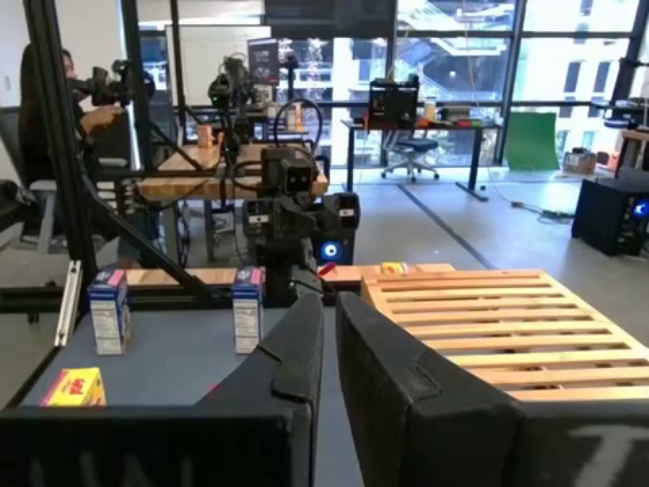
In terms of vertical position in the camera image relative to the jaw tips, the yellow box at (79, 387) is further down.
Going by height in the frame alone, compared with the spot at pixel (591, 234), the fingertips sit lower.
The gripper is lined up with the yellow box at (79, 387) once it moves 226 mm to the left and 238 mm down.
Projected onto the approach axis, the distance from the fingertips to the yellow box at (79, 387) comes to 259 mm.
